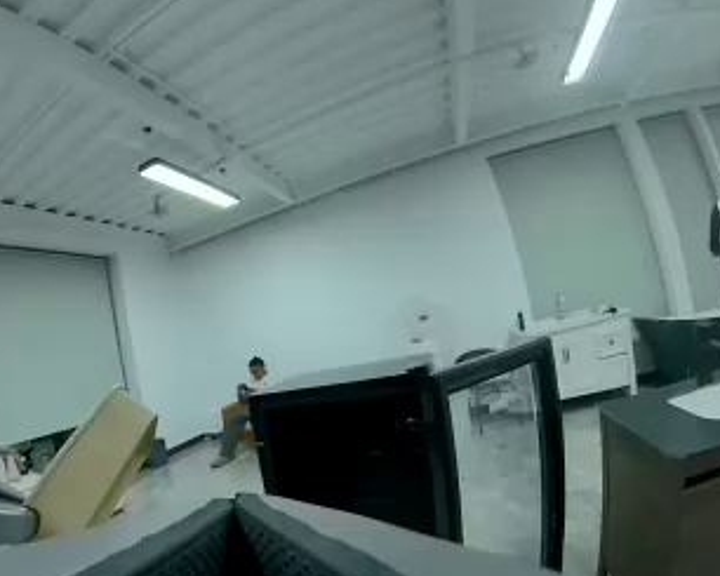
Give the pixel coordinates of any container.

<92, 457>

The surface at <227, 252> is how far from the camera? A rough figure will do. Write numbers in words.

Fourteen feet.

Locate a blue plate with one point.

Not found.

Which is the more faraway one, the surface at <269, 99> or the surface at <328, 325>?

The surface at <328, 325>.

